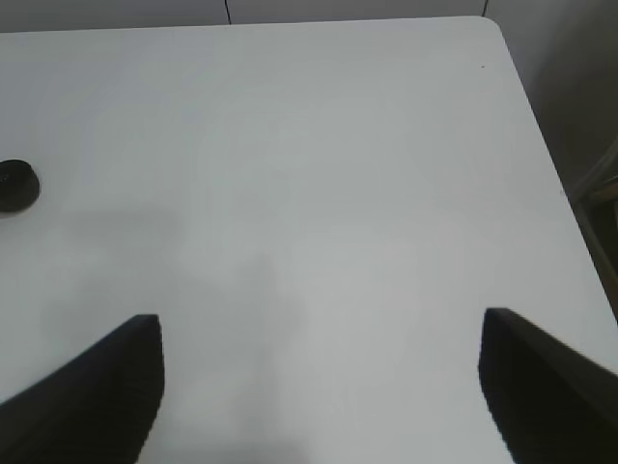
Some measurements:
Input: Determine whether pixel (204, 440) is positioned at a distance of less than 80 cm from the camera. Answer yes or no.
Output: Yes
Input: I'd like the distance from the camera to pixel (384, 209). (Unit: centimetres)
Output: Approximately 43.9 cm
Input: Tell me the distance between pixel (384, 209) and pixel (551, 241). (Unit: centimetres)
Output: Approximately 14.5 cm
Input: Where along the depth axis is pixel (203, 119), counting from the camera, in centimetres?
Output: Approximately 50.3 cm
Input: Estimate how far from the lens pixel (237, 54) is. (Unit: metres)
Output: Approximately 0.574 m
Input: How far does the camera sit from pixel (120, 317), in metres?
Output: Approximately 0.368 m
